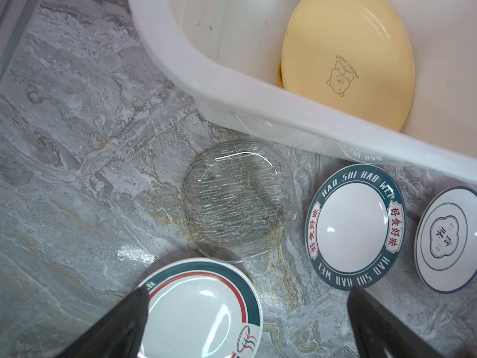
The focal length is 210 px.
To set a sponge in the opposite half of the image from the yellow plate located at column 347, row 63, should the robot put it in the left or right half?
Left
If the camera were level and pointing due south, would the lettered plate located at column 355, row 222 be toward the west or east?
West
